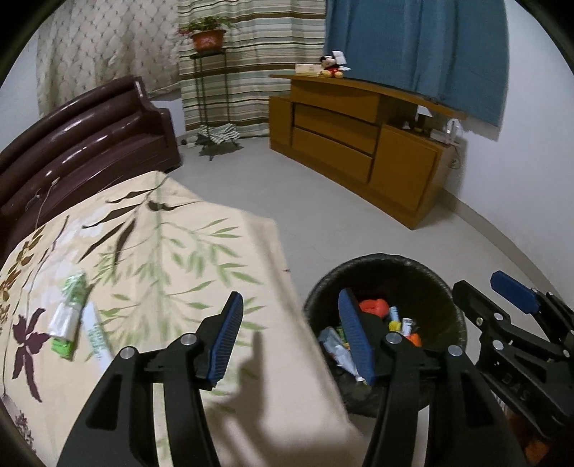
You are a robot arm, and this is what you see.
Input: Please identify which of the spot at 147,234 and the spot at 168,298 is nearest the camera.
(A) the spot at 168,298 (B) the spot at 147,234
Output: A
Input: From where the camera is, is the spot at 252,228 the more distant one compared to the spot at 313,229?
(A) Yes (B) No
Output: B
Input: Say whether the spot at 222,167 is located less than 100 centimeters from the camera that shot this.
(A) Yes (B) No
Output: B
Input: please estimate depth for the spot at 221,339
(A) 17.3 centimeters (B) 7.9 centimeters (C) 37.9 centimeters
Output: B
Input: Give the 3D distance separating the spot at 252,228 and the spot at 371,176.
(A) 173.3 centimeters (B) 111.7 centimeters (C) 268.7 centimeters (D) 416.6 centimeters
Output: B
Input: i need the depth for the spot at 371,176
(A) 116.0 centimeters (B) 203.1 centimeters
Output: A
